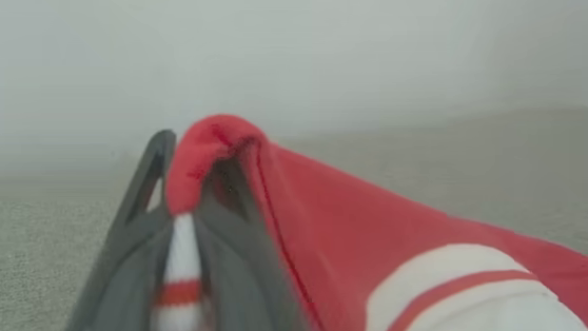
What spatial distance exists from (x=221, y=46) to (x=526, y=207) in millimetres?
284

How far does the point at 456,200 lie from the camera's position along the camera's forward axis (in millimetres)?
393

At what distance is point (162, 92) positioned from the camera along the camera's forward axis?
48.0 cm

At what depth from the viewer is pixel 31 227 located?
0.267m

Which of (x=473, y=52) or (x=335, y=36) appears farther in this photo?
(x=473, y=52)

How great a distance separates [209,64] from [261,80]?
0.065m

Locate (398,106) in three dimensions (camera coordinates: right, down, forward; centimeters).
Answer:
(12.4, -7.2, 65.3)

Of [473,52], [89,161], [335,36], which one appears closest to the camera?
[89,161]

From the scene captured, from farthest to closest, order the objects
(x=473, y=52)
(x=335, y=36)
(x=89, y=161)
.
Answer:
1. (x=473, y=52)
2. (x=335, y=36)
3. (x=89, y=161)

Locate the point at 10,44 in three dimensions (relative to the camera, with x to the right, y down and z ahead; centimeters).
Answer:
(-23.4, -10.1, 38.1)

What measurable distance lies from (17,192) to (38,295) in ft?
0.303

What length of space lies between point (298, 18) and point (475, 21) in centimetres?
23.9

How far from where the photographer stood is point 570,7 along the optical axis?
707 millimetres

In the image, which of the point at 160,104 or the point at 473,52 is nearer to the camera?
the point at 160,104

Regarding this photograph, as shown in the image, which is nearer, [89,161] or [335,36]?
[89,161]

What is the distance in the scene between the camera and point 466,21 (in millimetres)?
632

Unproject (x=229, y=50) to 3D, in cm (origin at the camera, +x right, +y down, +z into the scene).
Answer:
(-6.2, -11.4, 49.4)

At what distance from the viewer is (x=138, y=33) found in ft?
1.429

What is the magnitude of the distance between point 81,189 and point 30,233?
0.177 ft

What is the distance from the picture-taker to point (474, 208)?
0.391 m

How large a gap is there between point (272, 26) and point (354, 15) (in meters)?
0.095

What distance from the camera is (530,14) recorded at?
67.7 cm

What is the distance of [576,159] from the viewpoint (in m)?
0.514
